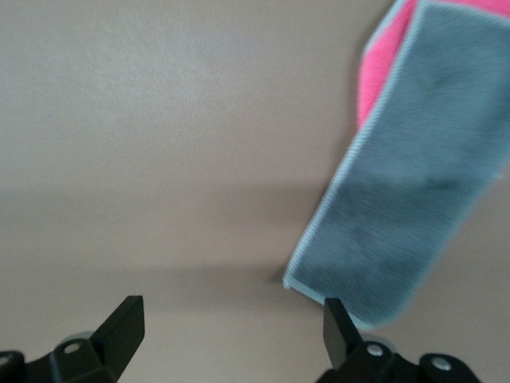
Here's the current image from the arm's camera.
Would turning the camera to the right make the towel at (429, 148) drift toward the edge of the frame?
Answer:
No
Compared with the right side of the image, does the left side show less or more of the towel at (429, 148)?
Answer:
Less
